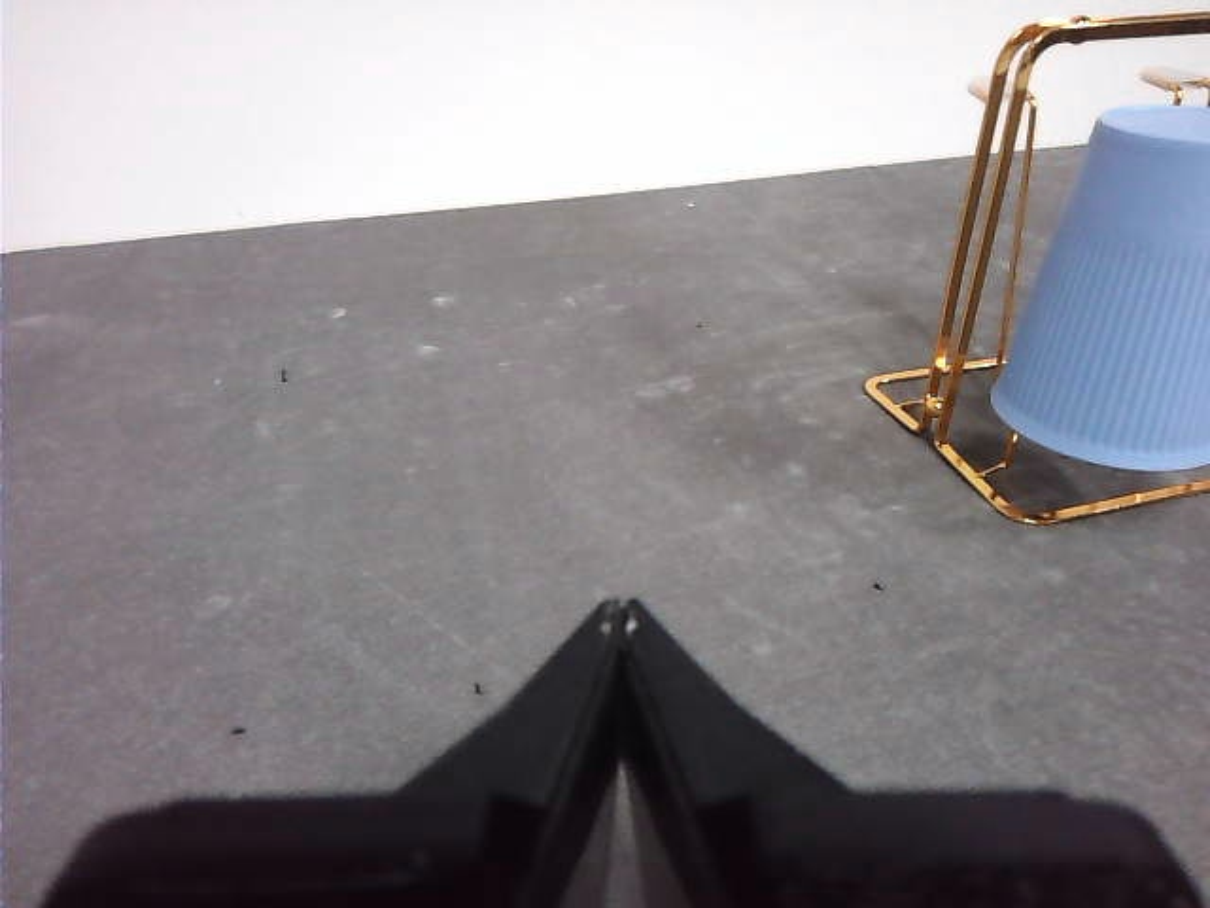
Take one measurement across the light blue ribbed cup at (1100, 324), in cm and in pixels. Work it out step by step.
Actual size ≈ 11.3 cm
Opposite edges: (1100, 118), (1100, 462)
Apparent size = 462 − 118 = 344 px
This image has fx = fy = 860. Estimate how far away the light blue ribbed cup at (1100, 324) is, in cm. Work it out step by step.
Depth = focal length × actual size ÷ apparent size = 860 × 11.3 ÷ 344 = 28.2 cm
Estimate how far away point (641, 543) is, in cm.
33.1
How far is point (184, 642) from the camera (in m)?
0.292
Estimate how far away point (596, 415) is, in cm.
41.4
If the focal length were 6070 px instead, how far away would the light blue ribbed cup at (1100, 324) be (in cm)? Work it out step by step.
Depth = focal length × actual size ÷ apparent size = 6070 × 11.3 ÷ 344 = 199.4 cm
